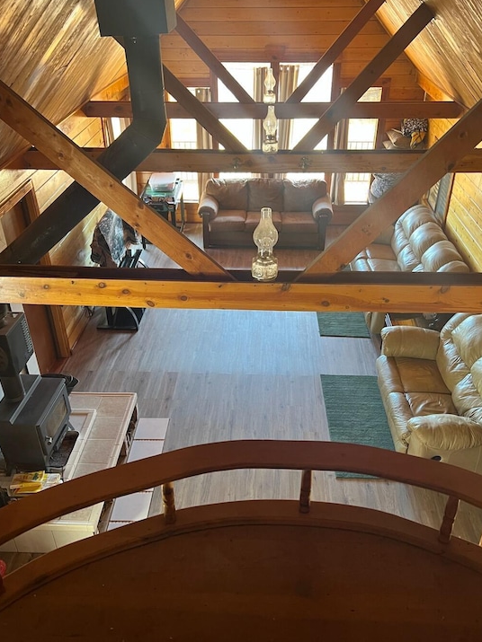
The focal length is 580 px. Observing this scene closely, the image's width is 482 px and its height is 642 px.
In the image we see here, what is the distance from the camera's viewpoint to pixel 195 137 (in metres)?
9.70

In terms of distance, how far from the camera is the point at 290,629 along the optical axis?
1.54 meters

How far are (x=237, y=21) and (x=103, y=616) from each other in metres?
8.87

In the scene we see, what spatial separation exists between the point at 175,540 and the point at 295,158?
155 inches

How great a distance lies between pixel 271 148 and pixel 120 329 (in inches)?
126

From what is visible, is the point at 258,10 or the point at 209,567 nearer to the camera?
the point at 209,567

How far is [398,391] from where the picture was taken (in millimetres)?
5400

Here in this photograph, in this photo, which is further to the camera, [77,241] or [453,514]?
[77,241]

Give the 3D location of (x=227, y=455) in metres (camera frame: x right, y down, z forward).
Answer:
(-0.04, 0.39, 1.64)

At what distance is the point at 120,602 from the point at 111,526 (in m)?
3.14

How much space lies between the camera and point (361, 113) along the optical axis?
6.04m

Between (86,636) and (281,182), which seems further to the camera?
(281,182)

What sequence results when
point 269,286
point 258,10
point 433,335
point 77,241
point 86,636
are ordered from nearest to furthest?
point 86,636 → point 269,286 → point 433,335 → point 77,241 → point 258,10

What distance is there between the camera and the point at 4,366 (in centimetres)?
420

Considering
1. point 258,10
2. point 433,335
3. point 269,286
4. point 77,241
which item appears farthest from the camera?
point 258,10

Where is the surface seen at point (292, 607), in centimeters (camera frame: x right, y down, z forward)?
(15, 81, 159)

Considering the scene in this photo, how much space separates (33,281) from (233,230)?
19.6ft

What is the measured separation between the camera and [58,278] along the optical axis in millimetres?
3178

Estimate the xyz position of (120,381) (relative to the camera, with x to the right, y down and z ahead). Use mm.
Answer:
(-1302, 655, 6220)

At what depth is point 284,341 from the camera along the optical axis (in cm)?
697

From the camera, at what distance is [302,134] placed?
32.0 feet

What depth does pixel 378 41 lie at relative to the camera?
8.76 metres

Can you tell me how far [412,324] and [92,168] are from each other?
171 inches
